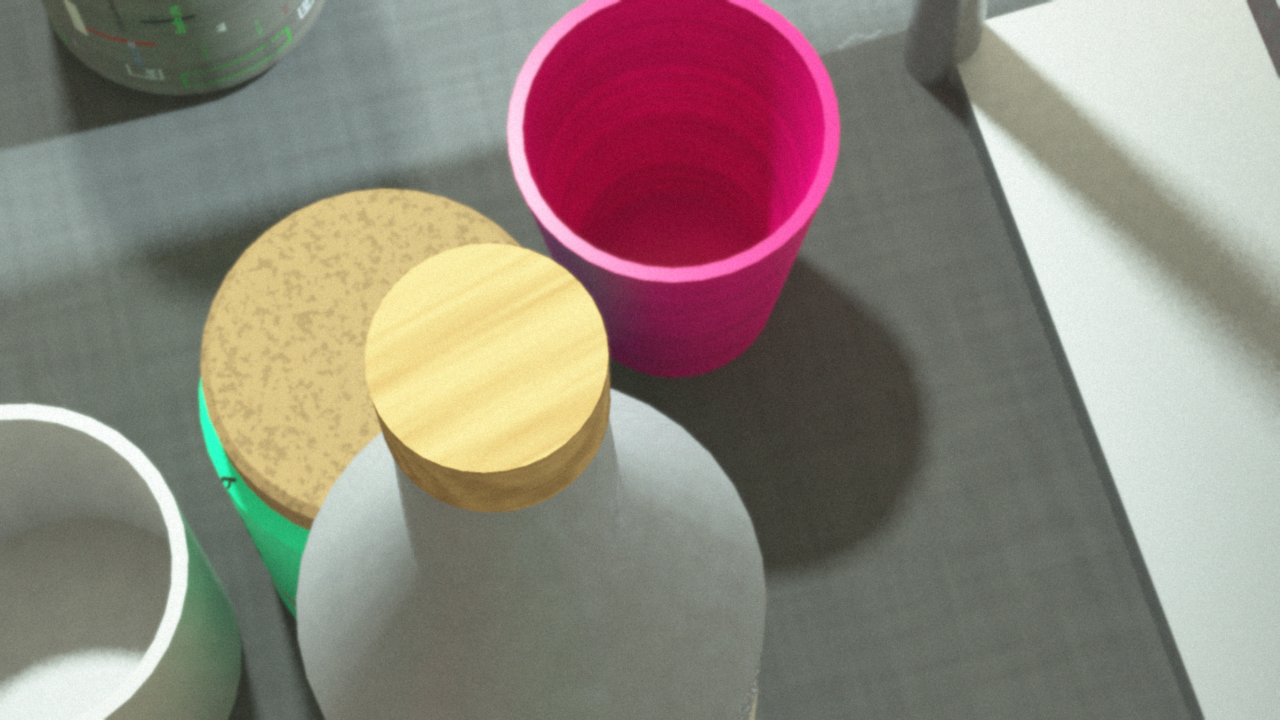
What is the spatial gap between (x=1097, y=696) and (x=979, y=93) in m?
0.147

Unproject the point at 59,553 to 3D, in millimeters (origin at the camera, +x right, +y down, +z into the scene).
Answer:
(-133, 44, 649)

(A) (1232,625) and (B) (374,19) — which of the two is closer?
(A) (1232,625)

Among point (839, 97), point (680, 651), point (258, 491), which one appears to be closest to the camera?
point (680, 651)

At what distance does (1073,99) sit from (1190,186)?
0.035 m

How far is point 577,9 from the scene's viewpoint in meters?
0.601

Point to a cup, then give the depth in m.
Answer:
[675,168], 0.667 m

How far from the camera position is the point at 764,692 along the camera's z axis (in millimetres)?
640

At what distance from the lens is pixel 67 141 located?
2.259ft

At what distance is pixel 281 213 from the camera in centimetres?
68.2

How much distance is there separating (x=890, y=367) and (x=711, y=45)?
0.315ft

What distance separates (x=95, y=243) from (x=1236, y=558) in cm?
27.9

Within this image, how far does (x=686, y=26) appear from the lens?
0.613 meters

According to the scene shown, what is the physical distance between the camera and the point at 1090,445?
65.6 cm

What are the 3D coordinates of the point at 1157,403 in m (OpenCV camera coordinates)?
(0.119, 0.010, 0.649)

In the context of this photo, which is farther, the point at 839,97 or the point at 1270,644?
the point at 839,97

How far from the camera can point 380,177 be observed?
68.4cm

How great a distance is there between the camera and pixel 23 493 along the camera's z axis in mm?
630
